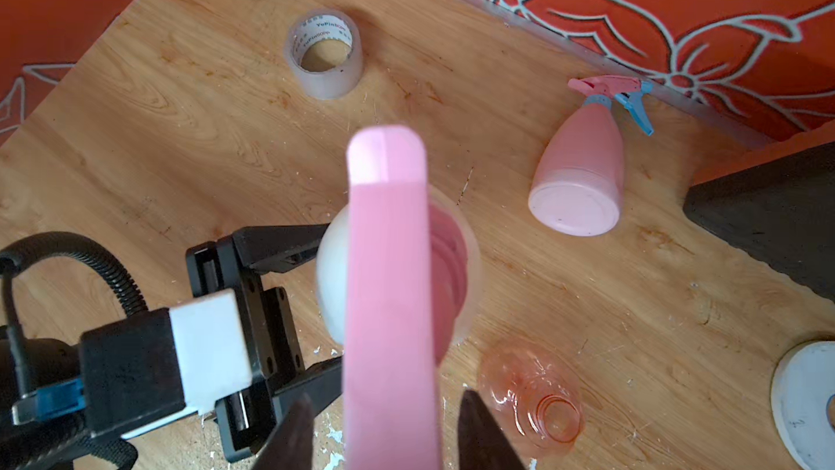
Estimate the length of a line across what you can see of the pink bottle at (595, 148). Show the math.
Real size ≈ 19.7 cm
Edges: (564, 233), (623, 75)
Size in pixels = sqrt((623 - 564)^2 + (233 - 75)^2) = 169 px
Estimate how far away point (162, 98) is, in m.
0.518
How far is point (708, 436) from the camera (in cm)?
36.7
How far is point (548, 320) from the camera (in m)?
0.406
